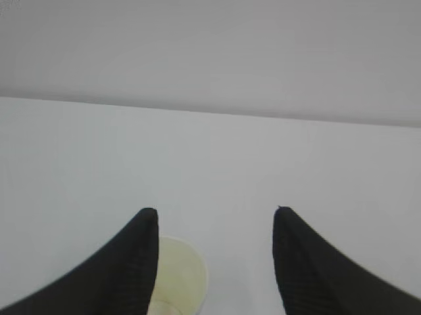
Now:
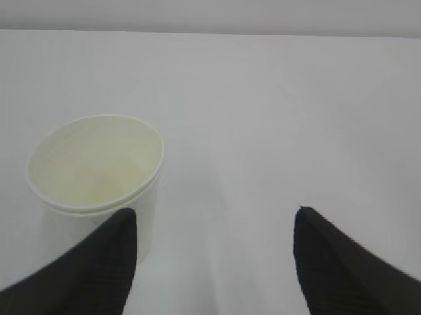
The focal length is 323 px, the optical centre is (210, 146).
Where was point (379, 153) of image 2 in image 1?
[405, 267]
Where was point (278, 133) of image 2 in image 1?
hidden
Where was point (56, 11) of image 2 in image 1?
[117, 88]
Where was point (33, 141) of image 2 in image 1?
[90, 225]
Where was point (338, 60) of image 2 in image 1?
[370, 153]
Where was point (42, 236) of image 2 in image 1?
out of view
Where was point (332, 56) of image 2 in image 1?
[365, 147]
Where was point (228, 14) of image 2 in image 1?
[267, 99]
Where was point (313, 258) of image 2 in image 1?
on the gripper
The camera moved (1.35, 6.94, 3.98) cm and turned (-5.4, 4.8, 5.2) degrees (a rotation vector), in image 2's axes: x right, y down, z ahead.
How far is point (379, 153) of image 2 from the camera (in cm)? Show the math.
Match in image 1: (405, 267)
Lens distortion: small
Without the rotation = (405, 267) rotated by (5.4, -4.8, -5.2) degrees = (373, 213)
Shift in y = 213 − 153 = 60 px
Pixels from centre = 213 − 146 = 67 px
Depth = (focal length × move down − pixels from centre × move ahead) / shift = (323 × 6.94 − 67 × 3.98) / 60 = (2241.62 − 266.66) / 60 = 1974.96 / 60 = 32.9 cm
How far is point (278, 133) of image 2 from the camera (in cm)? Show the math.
Match in image 1: hidden, so can't triangulate
Depth by eye ≈ 34.1 cm
